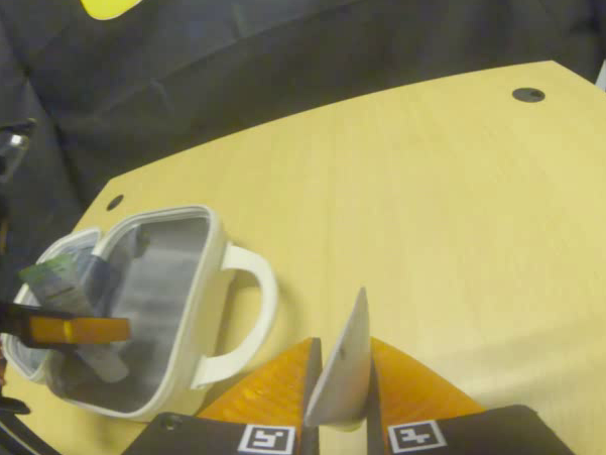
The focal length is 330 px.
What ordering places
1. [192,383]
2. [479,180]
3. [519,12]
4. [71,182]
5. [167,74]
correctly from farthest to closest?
[71,182], [167,74], [519,12], [479,180], [192,383]

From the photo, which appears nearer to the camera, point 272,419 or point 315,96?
point 272,419

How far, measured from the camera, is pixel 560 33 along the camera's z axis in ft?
1.660

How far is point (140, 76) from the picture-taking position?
743 mm

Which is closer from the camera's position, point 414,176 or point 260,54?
point 414,176

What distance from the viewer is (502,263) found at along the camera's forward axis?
0.268m

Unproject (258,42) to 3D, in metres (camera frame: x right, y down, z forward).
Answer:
(-0.112, -0.486, 0.663)

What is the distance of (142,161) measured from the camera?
95.6 centimetres

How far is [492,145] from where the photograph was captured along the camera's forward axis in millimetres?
386

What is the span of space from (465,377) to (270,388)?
0.609 ft

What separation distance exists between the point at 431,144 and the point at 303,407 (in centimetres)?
43.8

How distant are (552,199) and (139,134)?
3.310 feet

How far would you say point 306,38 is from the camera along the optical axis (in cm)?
64.6

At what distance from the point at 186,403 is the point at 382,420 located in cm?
20.8

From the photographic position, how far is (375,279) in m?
0.313

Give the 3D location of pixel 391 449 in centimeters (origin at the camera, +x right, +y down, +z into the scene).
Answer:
(2.1, 6.4, 6.4)

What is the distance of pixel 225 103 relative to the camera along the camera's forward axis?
2.590 feet
